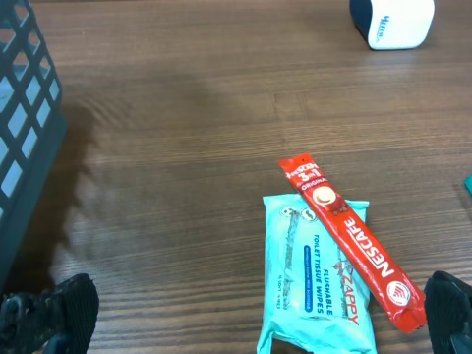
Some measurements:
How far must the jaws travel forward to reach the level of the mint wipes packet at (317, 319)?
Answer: ~0.061 m
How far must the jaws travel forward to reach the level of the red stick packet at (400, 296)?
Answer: ~0.075 m
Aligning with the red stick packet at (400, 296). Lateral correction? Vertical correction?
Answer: right 0.087 m, down 0.082 m
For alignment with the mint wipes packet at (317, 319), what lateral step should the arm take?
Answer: right 0.033 m
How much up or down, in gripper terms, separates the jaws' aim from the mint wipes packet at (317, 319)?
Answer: down 0.085 m
